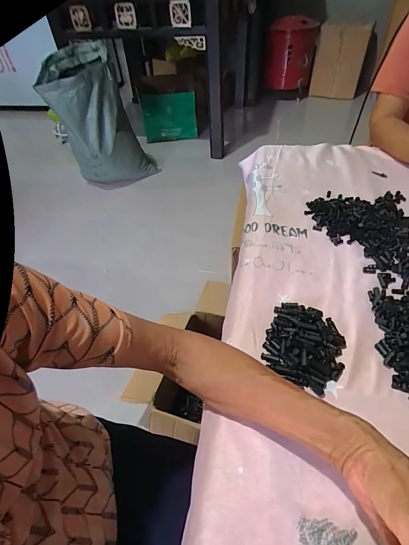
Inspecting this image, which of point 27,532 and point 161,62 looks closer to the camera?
point 27,532

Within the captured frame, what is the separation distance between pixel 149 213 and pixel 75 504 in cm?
184.3

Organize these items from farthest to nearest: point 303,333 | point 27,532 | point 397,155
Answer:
point 397,155 > point 303,333 > point 27,532

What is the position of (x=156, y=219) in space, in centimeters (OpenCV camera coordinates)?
(-32.7, -36.4, 205.8)

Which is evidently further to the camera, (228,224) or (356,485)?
(228,224)

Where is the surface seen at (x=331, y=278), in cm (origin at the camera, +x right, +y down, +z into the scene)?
(20.5, 1.0, 48.4)

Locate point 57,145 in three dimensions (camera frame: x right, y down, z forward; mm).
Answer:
(-1018, -878, 2070)

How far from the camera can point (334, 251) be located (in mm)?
526

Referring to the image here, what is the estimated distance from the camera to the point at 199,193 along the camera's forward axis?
1.923 metres

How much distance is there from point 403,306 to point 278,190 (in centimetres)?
35.9

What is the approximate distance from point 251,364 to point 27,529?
0.872 feet

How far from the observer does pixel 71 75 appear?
128.0 cm

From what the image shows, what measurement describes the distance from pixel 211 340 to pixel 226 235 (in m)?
1.456

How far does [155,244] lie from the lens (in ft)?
6.823

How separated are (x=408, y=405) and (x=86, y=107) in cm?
146.3

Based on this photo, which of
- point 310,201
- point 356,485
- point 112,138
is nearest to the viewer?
point 356,485

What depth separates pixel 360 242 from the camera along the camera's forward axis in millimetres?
527

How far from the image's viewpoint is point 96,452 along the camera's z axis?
16.09 inches

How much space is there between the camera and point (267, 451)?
0.324 metres

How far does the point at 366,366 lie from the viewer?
1.246 ft

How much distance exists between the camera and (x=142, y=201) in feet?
6.707

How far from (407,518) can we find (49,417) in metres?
0.394

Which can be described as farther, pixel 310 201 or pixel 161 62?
pixel 161 62
